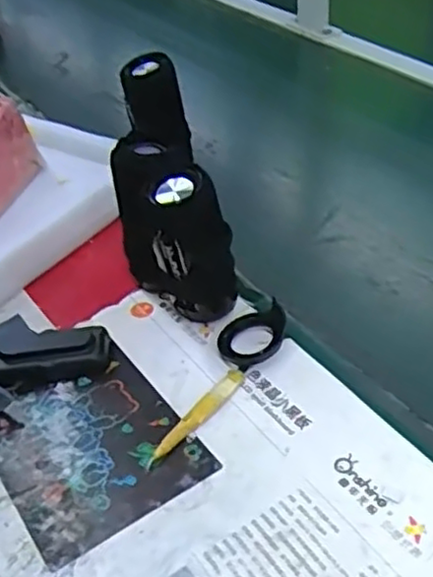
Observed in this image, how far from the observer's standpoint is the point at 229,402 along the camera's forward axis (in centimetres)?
58.2

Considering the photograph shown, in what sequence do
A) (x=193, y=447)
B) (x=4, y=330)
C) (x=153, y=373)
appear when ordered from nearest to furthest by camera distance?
(x=193, y=447) < (x=153, y=373) < (x=4, y=330)

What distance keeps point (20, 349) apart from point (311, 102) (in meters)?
0.912

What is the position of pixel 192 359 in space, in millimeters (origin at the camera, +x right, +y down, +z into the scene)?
(-22, 65, 627)

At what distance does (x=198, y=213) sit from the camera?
1.969 ft

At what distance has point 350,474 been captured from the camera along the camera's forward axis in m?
0.514

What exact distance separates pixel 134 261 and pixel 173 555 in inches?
12.11

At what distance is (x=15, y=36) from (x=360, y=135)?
751 mm

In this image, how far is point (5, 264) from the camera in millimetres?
710

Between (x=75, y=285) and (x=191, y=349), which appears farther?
(x=75, y=285)

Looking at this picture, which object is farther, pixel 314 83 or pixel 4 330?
pixel 314 83

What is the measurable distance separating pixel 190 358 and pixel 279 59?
0.918 m

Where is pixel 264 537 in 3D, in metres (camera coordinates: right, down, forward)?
(0.034, 0.177, 0.480)

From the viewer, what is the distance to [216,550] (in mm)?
477

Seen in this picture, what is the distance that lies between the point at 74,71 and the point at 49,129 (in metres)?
0.436

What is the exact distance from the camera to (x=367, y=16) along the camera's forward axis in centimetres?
174.1

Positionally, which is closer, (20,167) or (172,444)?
(172,444)

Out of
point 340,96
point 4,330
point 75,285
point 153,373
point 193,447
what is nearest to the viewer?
point 193,447

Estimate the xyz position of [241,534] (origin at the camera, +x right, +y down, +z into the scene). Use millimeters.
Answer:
(18, 176, 484)

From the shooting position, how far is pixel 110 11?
1476 millimetres

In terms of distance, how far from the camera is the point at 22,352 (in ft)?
2.068

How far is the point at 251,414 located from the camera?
22.43 inches

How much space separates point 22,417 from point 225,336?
7.61 inches
